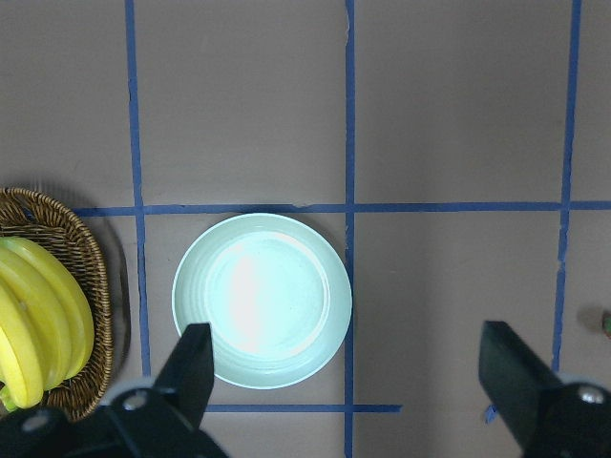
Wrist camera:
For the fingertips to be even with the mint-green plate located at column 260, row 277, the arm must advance 33.5 cm.
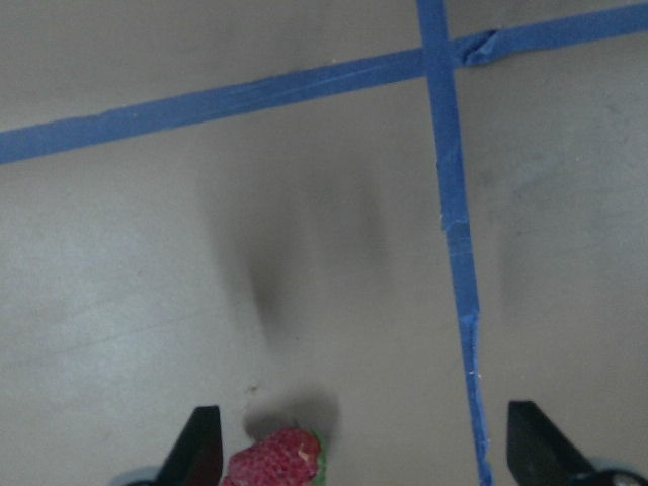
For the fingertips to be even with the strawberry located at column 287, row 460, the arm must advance 1.0 cm.
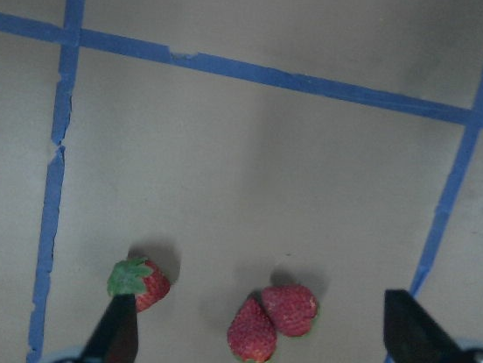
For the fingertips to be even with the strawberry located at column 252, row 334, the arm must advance 8.3 cm.
